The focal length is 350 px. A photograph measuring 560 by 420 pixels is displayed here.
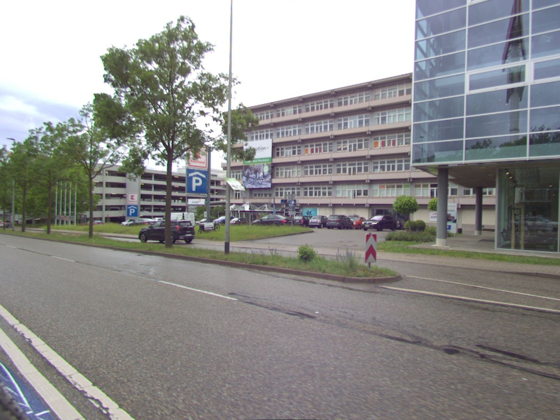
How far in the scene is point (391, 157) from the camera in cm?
6034

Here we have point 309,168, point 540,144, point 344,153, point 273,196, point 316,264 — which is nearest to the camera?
point 316,264

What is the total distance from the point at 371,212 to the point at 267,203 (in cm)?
2335

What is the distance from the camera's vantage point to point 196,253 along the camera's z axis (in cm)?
1496

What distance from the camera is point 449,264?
1251 centimetres

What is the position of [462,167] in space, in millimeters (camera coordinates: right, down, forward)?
(9236, -2111, 17391)

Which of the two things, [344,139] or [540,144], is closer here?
[540,144]

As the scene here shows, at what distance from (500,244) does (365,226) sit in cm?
1550

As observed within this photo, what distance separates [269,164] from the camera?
75.6m

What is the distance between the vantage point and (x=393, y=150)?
194 feet

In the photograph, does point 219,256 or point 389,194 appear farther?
point 389,194

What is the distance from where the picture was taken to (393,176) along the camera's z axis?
2330 inches

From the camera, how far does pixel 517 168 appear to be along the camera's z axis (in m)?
16.6

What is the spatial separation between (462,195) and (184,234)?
46439 mm

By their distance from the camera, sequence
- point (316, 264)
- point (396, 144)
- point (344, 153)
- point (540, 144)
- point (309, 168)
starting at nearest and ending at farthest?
point (316, 264), point (540, 144), point (396, 144), point (344, 153), point (309, 168)

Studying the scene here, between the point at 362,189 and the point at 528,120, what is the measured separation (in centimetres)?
4950

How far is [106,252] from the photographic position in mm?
17882

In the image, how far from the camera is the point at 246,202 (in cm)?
7972

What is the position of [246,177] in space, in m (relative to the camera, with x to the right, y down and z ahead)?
(-7.54, -7.15, 79.55)

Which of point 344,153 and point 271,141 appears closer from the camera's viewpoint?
point 344,153

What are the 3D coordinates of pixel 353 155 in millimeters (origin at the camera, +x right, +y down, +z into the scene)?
(13492, -9694, 63751)

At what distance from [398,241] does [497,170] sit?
6812mm

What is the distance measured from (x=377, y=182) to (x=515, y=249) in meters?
46.1
